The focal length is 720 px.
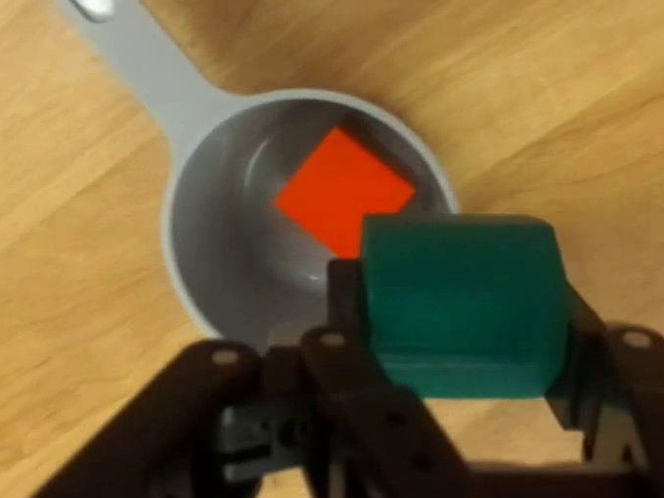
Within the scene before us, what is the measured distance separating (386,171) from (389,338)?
0.090 m

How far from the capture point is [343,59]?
0.794 ft

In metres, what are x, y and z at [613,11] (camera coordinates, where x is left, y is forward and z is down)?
(-0.089, 0.228, -0.075)

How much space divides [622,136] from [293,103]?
0.358 ft

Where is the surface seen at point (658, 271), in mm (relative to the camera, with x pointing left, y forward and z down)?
(-112, 252, 8)

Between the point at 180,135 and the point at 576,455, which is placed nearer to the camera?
the point at 180,135

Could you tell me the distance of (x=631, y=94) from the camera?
0.235 m

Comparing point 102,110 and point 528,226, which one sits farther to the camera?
point 102,110

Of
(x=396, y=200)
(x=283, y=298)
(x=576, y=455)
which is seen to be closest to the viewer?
(x=396, y=200)

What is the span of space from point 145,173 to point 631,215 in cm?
17.2

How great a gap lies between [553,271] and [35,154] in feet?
0.662

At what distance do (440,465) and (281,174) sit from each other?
0.176 m

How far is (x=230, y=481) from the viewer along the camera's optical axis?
0.119 metres

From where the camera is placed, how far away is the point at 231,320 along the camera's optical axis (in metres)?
0.223

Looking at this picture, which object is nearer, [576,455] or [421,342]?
[421,342]

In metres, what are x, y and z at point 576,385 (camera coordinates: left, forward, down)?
(-0.046, 0.139, 0.026)

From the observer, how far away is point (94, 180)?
26.6cm

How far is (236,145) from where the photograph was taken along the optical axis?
23.8 centimetres

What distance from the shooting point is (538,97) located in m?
0.238

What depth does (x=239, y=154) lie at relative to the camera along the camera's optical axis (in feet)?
0.803

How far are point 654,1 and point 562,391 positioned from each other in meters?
0.145

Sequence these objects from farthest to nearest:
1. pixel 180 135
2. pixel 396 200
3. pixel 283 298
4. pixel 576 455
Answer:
pixel 576 455
pixel 283 298
pixel 396 200
pixel 180 135

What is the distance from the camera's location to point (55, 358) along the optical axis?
0.292 meters
